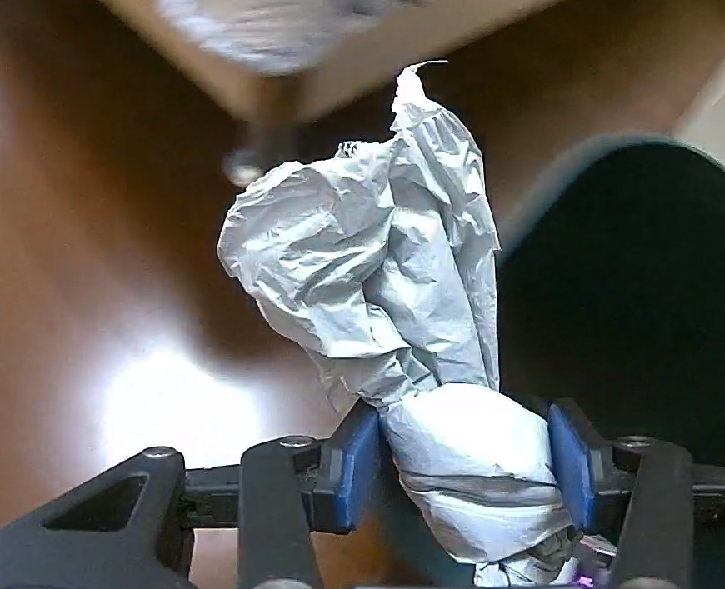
Query: What's the distance to the spot at <378, 298> from the camera position?
Result: About 12.8 cm from the camera.
Query: What's the 3D distance the spot at <449, 422> to the spot at <545, 515>?
Result: I'd say 2.9 cm.
Query: From where the camera stands, is the spot at <449, 422> or the spot at <213, 17> closer?
Result: The closer one is the spot at <449, 422>.
Query: From this vantage point, how far off is the spot at <12, 192>?
Result: About 54.1 cm from the camera.
Query: Work out which of the spot at <259, 483> and the spot at <378, 127> is closer to the camera.
Result: The spot at <259, 483> is closest.
Query: Please report the distance between the lens and the spot at <545, 515>.
Result: I'd say 12.2 cm.
